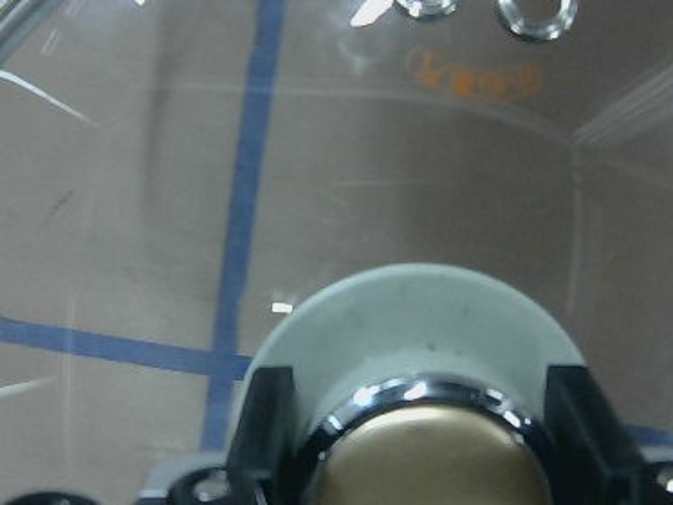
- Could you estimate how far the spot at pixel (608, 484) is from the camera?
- Roughly 4.5in.
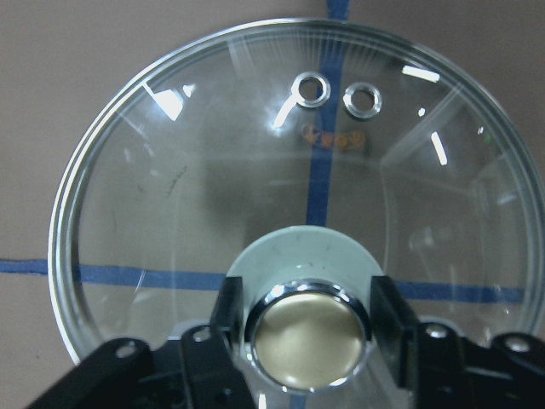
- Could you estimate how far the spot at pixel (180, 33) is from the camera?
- Roughly 7.0in.
